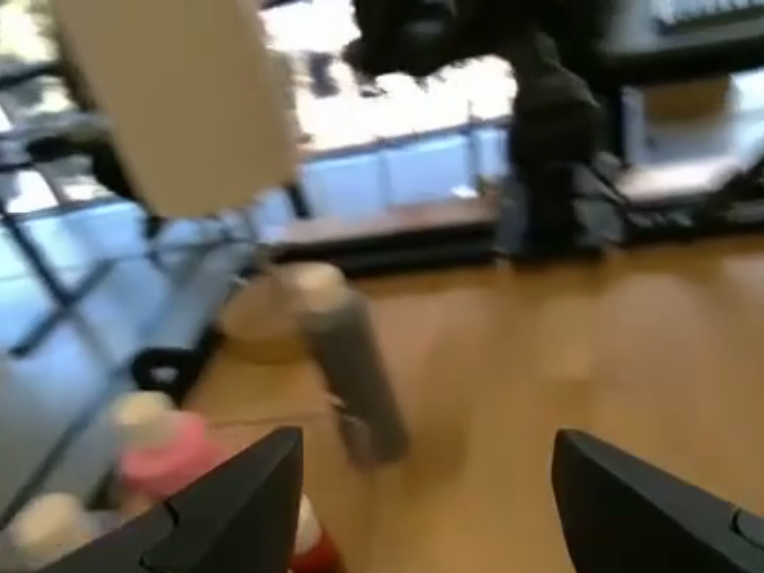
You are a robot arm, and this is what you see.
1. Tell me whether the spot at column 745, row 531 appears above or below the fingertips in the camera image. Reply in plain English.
The spot at column 745, row 531 appears below the fingertips in the camera image.
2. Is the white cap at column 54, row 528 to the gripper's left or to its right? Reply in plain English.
Relative to the gripper, the white cap at column 54, row 528 is on the left.
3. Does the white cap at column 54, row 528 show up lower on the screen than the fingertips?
Yes.
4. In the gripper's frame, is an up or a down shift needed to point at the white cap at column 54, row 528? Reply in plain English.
In the gripper's frame, pointing straight at the white cap at column 54, row 528 requires the gripper to move down.
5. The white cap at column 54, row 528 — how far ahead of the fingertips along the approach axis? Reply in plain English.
Along the tool axis, the white cap at column 54, row 528 sits beyond the tool tip by 0.136 metres.
